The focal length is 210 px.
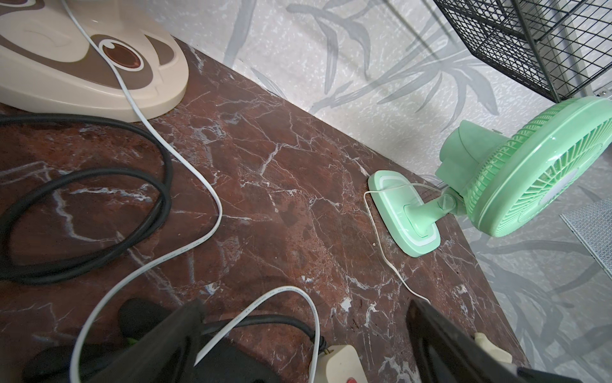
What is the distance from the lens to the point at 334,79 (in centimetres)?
47.1

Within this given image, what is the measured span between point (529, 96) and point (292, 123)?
63.2 centimetres

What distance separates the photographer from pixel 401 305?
34.4 centimetres

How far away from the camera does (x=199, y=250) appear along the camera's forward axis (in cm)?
21.3

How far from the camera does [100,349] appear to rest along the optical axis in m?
0.144

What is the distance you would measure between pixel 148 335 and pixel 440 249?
602 millimetres

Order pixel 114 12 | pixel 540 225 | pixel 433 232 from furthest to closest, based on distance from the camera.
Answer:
pixel 540 225 → pixel 433 232 → pixel 114 12

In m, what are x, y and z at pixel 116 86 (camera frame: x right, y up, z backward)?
(-0.194, 0.101, -0.221)

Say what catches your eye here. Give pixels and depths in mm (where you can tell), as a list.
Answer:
- flat white cord [183,161]
- coiled black cord [99,172]
- green fan [529,166]: 266 mm

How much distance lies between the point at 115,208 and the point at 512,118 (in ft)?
2.934

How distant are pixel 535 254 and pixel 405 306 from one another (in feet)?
1.722

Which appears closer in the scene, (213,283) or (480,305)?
(213,283)

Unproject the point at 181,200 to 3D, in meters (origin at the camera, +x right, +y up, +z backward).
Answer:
(-0.130, -0.010, -0.228)

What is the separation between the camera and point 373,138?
609 millimetres

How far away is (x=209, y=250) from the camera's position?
0.219 meters

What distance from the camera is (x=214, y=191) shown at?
0.816 ft

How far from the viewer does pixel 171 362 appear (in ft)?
0.262
